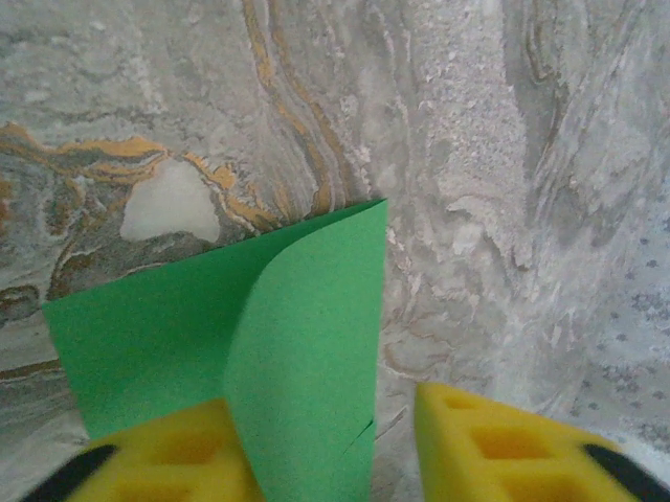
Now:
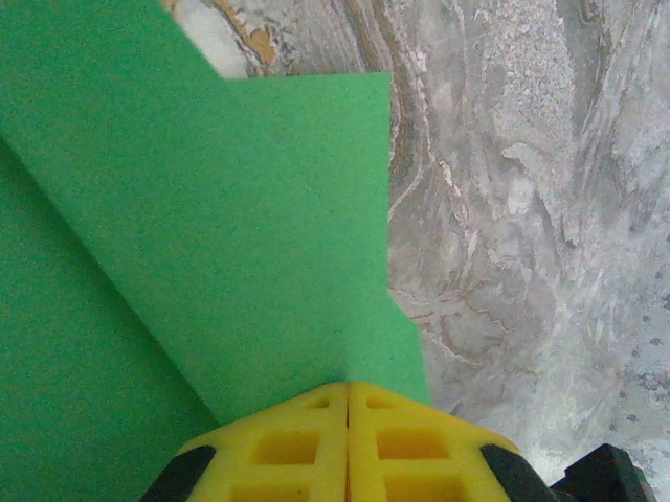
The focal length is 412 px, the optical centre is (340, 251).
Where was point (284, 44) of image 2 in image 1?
[241, 172]
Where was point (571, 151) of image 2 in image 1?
[522, 191]
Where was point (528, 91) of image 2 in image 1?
[474, 153]
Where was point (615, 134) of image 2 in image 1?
[573, 167]
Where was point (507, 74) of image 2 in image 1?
[452, 145]
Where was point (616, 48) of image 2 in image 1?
[574, 95]
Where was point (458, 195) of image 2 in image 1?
[401, 249]
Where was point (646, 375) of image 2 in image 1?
[610, 368]
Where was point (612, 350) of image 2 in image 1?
[572, 349]
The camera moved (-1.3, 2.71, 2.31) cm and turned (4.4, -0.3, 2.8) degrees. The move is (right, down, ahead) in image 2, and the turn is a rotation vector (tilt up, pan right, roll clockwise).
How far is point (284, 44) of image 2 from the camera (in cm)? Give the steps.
Same point in image 1: (241, 172)
Lens distortion: small
With the camera's turn undone = (241, 172) rotated by (-4.4, 0.3, -2.8) degrees = (241, 209)
Shift in y = 209 - 44 = 165 px
Pixels from centre = 209 - 251 = -42 px
Depth = (focal length * move down - pixels from centre * move ahead) / shift = (412 * 2.71 - (-42) * 2.31) / 165 = (1116.52 - (-97.02)) / 165 = 1213.54 / 165 = 7.4 cm
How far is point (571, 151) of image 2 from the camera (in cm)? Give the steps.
Same point in image 1: (522, 191)
Lens distortion: small
With the camera's turn undone = (522, 191) rotated by (-4.4, 0.3, -2.8) degrees = (521, 214)
Shift in y = 214 - 151 = 63 px
Pixels from centre = 214 - 251 = -37 px
Depth = (focal length * move down - pixels from centre * move ahead) / shift = (412 * 2.71 - (-37) * 2.31) / 63 = (1116.52 - (-85.47)) / 63 = 1201.99 / 63 = 19.1 cm
